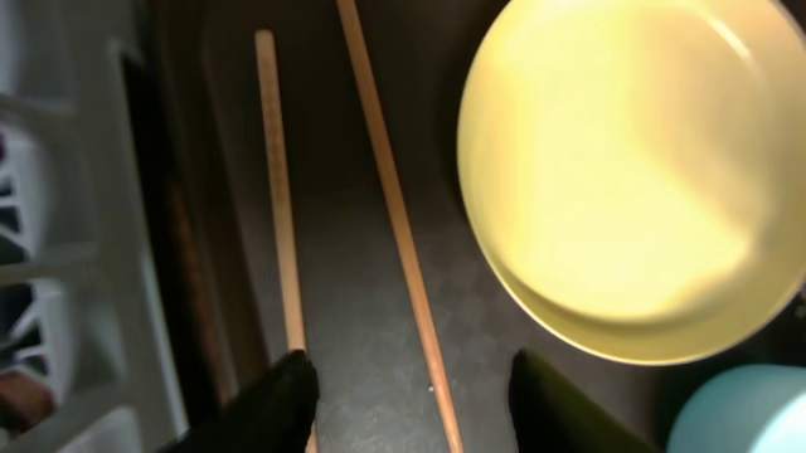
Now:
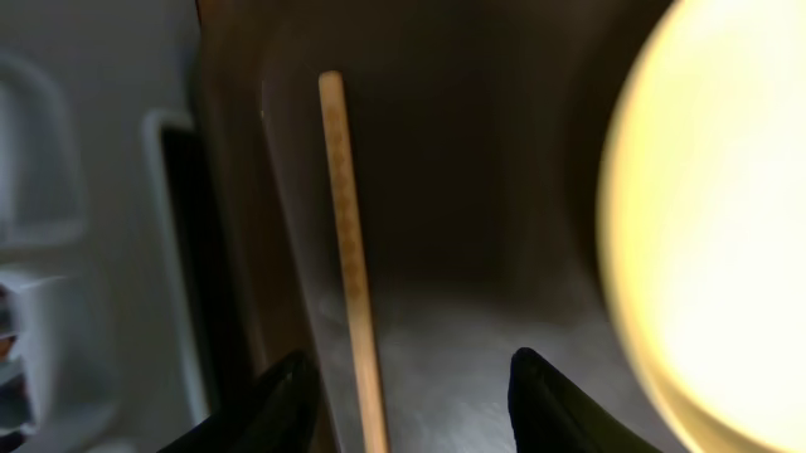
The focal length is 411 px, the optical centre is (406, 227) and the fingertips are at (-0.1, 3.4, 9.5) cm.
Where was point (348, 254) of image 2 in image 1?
[275, 170]
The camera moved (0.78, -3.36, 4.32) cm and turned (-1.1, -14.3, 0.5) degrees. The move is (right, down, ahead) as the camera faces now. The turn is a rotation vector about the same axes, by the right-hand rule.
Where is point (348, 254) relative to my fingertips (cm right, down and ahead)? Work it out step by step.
Match in image 1: (275, 170)
Lens distortion: small
Corrected for the turn = (275, 170) rotated by (1.1, 14.3, -0.5) degrees = (381, 165)
Parallax in y = 165 - 254 = -89 px
Pixels from centre = 165 - 227 = -62 px
Depth = (focal length * move down - pixels from centre * move ahead) / parallax = (411 * (-3.36) - (-62) * 4.32) / (-89) = (-1380.96 - (-267.84)) / (-89) = -1113.12 / (-89) = 12.5 cm
Right of the camera = (x - centre x) * depth / focal length = (348 - 406) * 12.5 / 411 = -1.8 cm
Down from the camera = (y - centre y) * depth / focal length = (254 - 227) * 12.5 / 411 = 0.8 cm
From the fingertips = (right, down, depth) - fingertips = (-1.8, 0.8, 12.5) - (-0.1, 3.4, 9.5) = (-1.7, -2.6, 3.0) cm
Between the fingers? no
